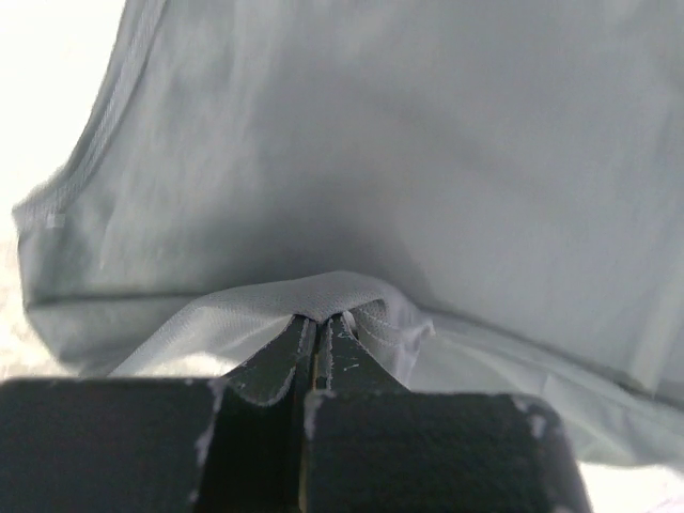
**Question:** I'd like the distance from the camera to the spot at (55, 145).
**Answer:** roughly 183 mm

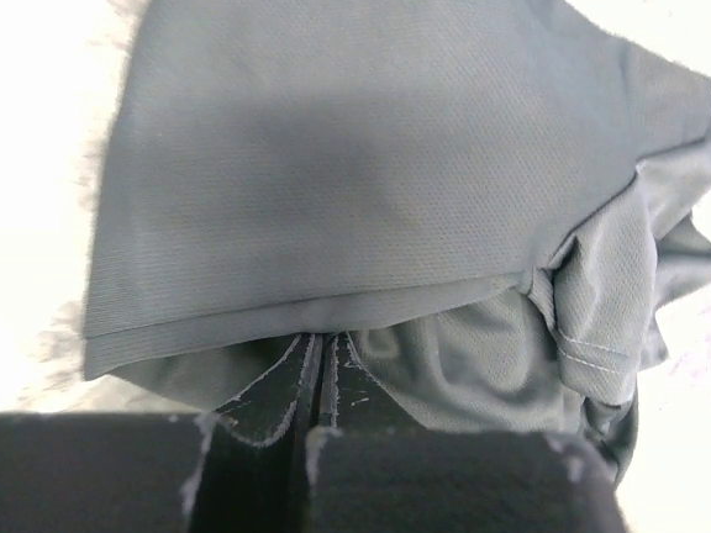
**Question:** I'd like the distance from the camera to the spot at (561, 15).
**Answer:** roughly 177 mm

